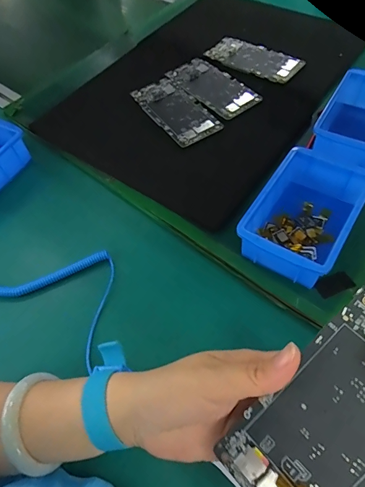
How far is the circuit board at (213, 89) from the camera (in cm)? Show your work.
Edges: (165, 73), (261, 100)
Physical size ≈ 15.6 cm
Size in pixels = sqrt((261 - 165)^2 + (100 - 73)^2) = 100 px
Focal length ≈ 350 px
Depth = focal length * physical size / size in pixels = 350 * 15.6 / 100 = 54.6 cm
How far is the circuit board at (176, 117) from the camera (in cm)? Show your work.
Edges: (130, 93), (223, 128)
Physical size ≈ 14.8 cm
Size in pixels = sqrt((223 - 130)^2 + (128 - 93)^2) = 99 px
Depth = focal length * physical size / size in pixels = 350 * 14.8 / 99 = 52.3 cm
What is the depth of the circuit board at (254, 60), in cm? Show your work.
Edges: (214, 46), (296, 73)
Physical size ≈ 14.3 cm
Size in pixels = sqrt((296 - 214)^2 + (73 - 46)^2) = 86 px
Depth = focal length * physical size / size in pixels = 350 * 14.3 / 86 = 58.2 cm
